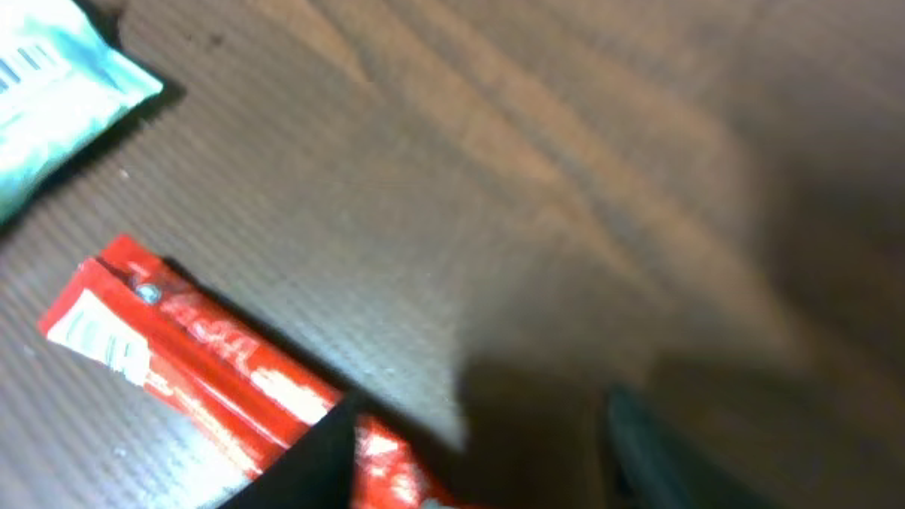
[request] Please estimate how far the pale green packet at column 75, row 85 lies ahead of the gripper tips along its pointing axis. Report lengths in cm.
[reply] 7.6
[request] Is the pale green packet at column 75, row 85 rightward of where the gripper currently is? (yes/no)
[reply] No.
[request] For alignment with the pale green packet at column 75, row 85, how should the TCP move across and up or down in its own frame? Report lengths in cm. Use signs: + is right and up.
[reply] (-11.7, 5.7)
